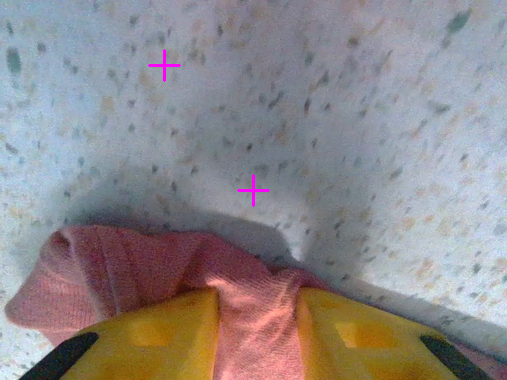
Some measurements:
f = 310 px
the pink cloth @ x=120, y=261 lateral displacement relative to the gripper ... left by 4 cm
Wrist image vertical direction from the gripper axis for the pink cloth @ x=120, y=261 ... up
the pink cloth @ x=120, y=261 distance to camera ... 8 cm
